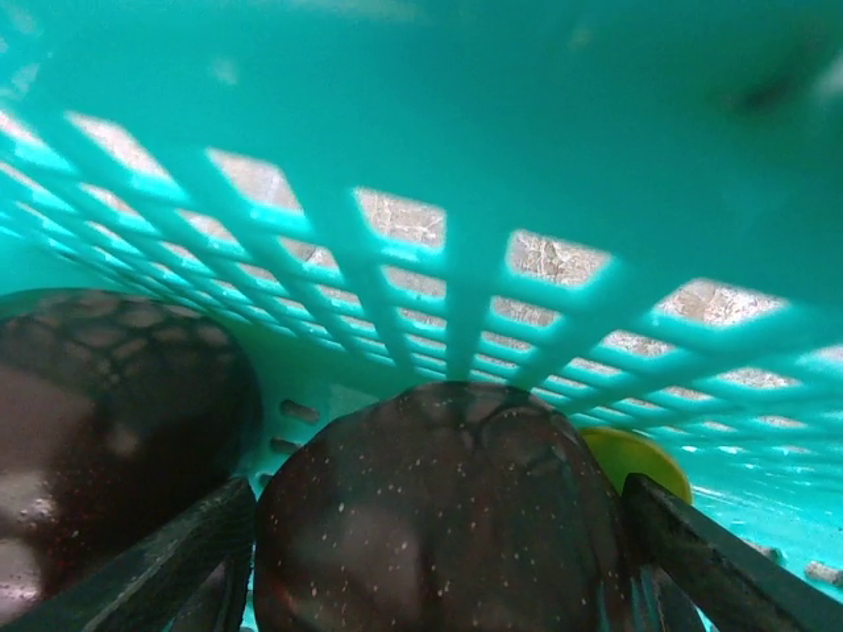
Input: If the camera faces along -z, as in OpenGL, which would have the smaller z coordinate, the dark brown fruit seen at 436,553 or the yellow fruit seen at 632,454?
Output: the yellow fruit
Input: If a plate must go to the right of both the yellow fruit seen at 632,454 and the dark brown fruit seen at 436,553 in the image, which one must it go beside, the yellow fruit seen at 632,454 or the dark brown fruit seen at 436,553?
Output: the yellow fruit
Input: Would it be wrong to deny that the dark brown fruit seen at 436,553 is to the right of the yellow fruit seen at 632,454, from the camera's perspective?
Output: no
